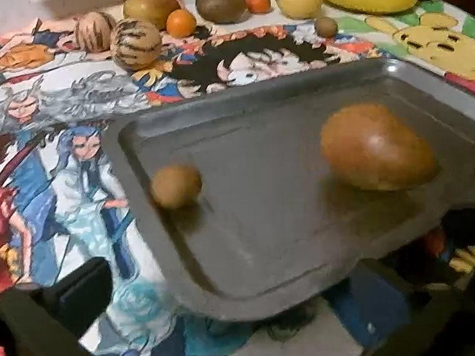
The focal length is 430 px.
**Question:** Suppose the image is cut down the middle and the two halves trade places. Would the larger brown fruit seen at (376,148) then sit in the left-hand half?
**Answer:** yes

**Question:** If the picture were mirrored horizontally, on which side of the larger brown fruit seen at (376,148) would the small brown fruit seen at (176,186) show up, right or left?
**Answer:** right

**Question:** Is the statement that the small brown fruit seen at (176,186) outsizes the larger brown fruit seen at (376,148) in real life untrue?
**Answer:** yes

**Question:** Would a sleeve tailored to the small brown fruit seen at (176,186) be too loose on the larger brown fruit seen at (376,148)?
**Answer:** no

